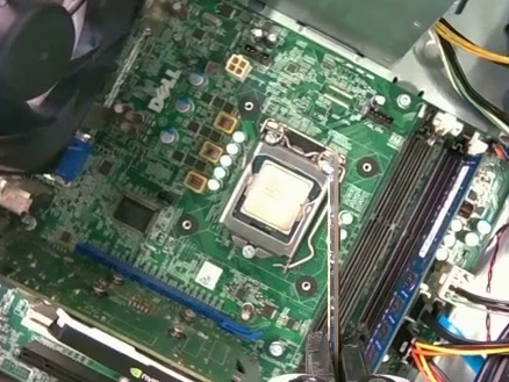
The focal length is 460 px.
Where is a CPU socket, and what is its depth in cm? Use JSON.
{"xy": [273, 206], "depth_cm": 25.4}
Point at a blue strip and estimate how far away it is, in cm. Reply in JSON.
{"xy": [87, 250], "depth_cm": 24.6}
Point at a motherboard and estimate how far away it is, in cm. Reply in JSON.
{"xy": [170, 238], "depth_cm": 25.8}
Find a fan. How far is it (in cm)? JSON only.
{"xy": [30, 38], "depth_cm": 15.0}
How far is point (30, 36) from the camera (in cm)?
15.0
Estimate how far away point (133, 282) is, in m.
0.242
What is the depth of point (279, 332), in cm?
25.9
